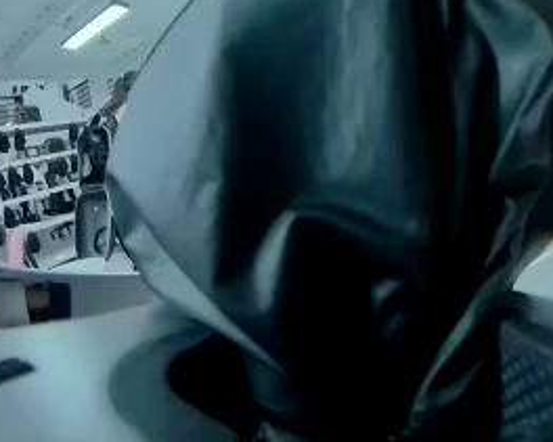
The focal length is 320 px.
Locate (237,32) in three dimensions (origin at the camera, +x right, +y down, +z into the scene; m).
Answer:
(-0.012, -0.046, 0.072)

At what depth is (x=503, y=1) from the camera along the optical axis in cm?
5.0

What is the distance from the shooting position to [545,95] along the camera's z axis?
0.167 feet

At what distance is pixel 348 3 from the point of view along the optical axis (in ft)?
0.21

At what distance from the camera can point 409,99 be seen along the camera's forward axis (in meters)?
0.06

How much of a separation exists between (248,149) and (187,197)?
0.02 m

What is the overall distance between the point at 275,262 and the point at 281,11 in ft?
0.20

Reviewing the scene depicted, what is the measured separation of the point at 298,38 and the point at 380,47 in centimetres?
2.1

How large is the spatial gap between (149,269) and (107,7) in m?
3.64

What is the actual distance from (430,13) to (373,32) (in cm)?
1.6

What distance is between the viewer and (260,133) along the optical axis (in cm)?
7.7

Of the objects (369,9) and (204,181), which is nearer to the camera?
(369,9)

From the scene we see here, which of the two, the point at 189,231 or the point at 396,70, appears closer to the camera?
the point at 396,70

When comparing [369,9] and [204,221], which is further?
[204,221]

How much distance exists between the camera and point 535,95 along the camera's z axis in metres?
0.05

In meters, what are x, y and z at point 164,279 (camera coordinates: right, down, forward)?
(-0.032, 0.017, 0.095)

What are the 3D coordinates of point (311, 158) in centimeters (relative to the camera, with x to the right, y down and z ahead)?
(0.8, -1.5, 7.7)

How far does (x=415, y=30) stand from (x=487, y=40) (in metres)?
0.02

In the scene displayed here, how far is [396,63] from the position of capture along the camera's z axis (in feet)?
0.20

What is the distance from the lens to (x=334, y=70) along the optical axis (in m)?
0.07

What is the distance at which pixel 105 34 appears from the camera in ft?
11.89
